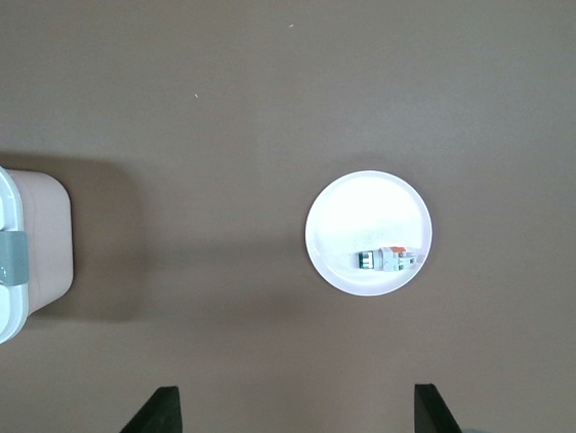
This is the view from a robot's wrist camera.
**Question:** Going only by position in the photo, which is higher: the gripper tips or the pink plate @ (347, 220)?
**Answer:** the pink plate @ (347, 220)

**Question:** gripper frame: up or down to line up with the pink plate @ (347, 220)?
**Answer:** up

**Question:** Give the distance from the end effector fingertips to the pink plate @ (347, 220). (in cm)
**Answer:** 44.0 cm

